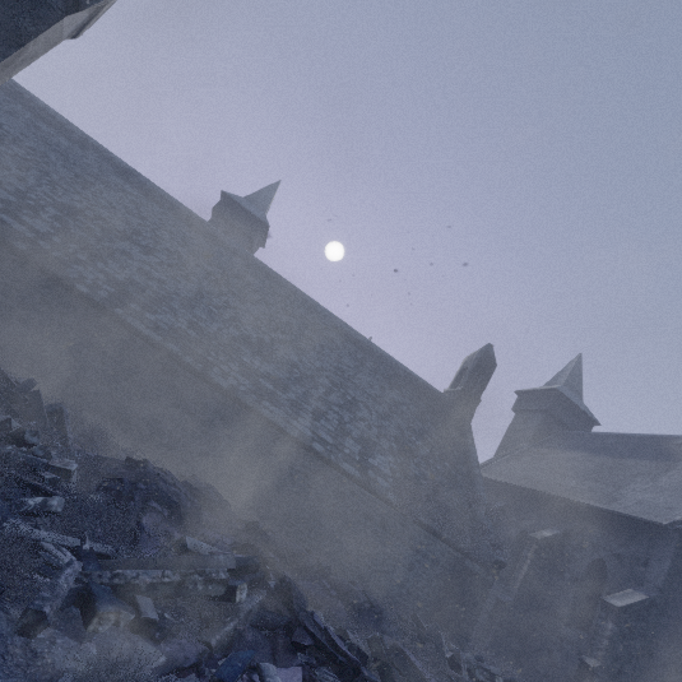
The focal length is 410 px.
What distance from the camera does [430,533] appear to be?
1371cm

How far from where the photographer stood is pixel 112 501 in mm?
6557

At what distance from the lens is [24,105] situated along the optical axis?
1883 cm

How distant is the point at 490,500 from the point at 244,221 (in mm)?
26036

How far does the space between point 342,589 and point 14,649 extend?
675 cm

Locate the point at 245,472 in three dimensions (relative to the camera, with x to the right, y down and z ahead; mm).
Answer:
(-2870, 4008, 12720)

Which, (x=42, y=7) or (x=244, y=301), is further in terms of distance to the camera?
(x=244, y=301)

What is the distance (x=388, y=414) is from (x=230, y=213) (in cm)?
2231

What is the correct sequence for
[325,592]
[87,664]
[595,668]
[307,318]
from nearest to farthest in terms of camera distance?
[87,664] < [325,592] < [595,668] < [307,318]

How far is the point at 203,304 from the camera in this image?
602 inches

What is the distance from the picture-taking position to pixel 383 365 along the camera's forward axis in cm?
2017

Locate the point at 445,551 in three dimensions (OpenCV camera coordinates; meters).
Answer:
(3.59, 7.14, 13.74)

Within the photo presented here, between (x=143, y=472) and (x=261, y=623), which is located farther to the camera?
(x=143, y=472)

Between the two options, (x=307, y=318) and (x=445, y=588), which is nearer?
(x=445, y=588)

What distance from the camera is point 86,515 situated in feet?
19.0

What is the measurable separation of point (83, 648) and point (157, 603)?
4.76 feet

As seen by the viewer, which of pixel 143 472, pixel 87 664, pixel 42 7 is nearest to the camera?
pixel 87 664

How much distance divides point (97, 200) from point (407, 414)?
1527cm

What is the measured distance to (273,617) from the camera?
598 centimetres

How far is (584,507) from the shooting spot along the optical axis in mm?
16995

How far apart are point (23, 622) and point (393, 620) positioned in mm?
9142

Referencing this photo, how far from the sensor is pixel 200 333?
46.1 feet

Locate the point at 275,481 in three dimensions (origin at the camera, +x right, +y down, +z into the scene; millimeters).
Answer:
(-1971, 4353, 12879)
